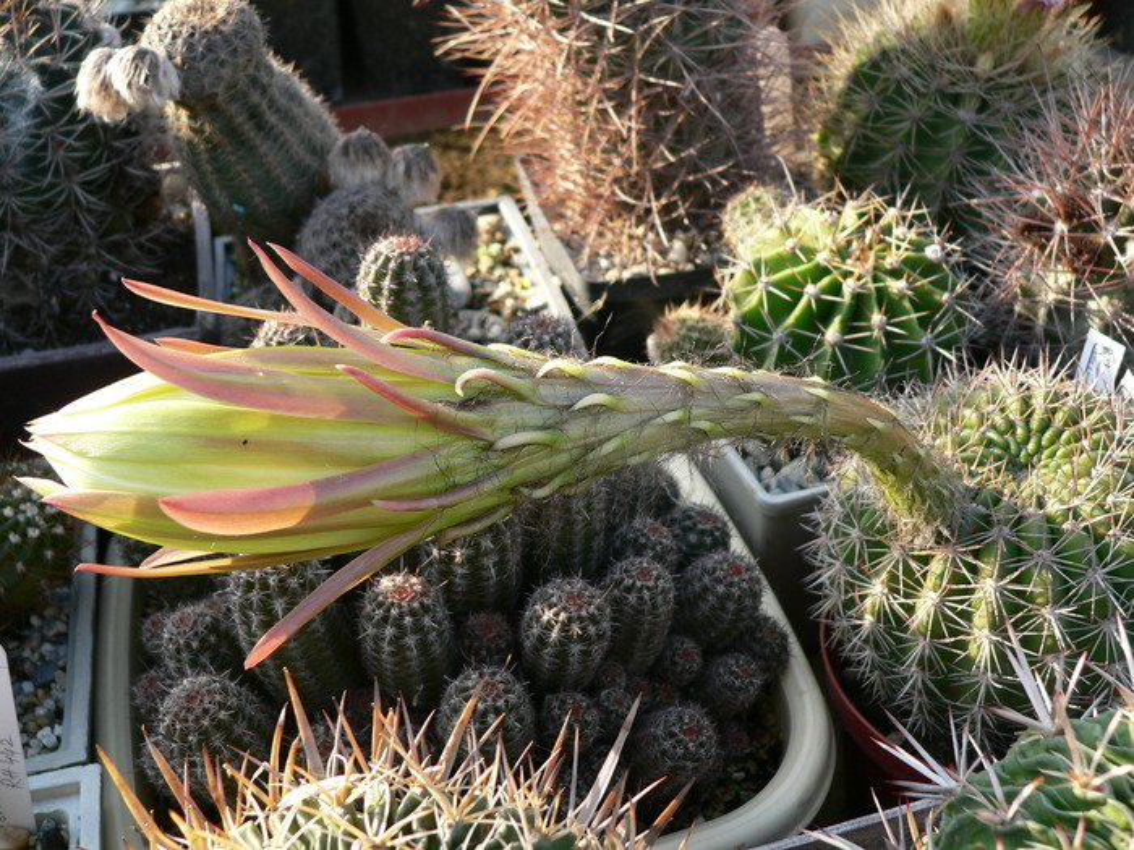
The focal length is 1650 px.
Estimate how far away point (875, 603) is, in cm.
34.9
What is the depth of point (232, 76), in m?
0.44
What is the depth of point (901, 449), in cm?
31.6
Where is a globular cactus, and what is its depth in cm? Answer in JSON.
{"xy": [841, 290], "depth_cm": 41.0}
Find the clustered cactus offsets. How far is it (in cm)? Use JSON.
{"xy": [504, 637], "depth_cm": 35.4}
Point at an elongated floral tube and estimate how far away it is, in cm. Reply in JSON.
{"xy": [396, 441], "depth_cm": 26.8}
